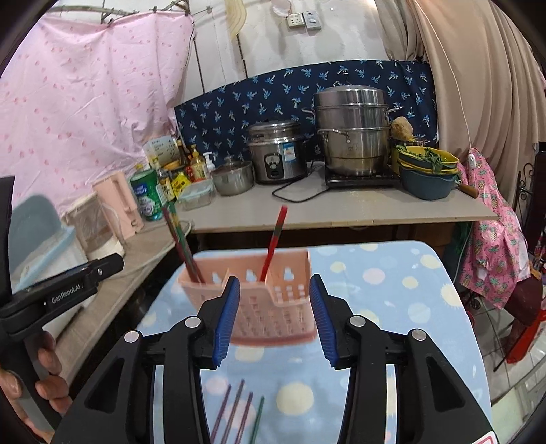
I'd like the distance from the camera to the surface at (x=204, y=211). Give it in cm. 78.2
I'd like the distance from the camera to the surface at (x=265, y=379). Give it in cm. 25.9
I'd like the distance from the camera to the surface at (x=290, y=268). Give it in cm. 30.4
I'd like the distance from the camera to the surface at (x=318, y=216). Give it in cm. 59.9
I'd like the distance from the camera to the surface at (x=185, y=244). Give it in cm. 30.5
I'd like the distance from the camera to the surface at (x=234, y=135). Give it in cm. 108.7
